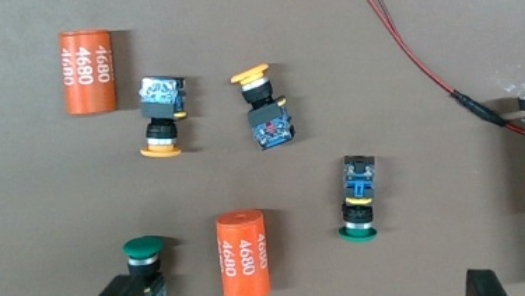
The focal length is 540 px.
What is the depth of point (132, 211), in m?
0.56
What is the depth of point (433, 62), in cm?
53.4
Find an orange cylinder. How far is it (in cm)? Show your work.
Position in the image: (244, 270)
Endpoints: (220, 259), (266, 254)
Span in pixels = √((266 - 220)² + (259 - 254)²) = 46 px
Actual span ≈ 4.4 cm
Depth = focal length × actual span / span in pixels = 540 × 4.4 / 46 = 51.7 cm
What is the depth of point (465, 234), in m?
0.55
